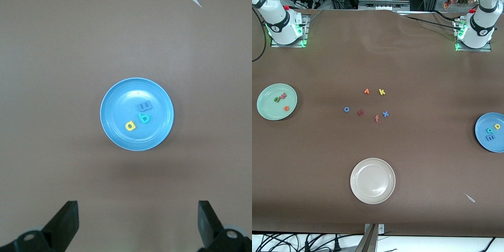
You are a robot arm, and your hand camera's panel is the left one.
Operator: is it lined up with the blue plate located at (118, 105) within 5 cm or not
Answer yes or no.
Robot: No.
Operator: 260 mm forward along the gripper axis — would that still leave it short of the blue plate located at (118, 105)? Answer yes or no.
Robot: Yes.
